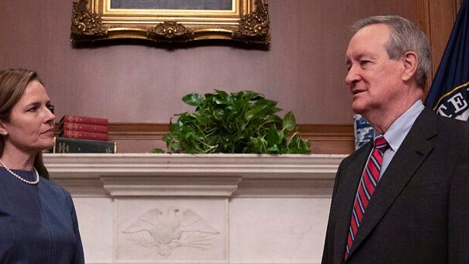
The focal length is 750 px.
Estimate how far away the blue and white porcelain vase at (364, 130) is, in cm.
327.1
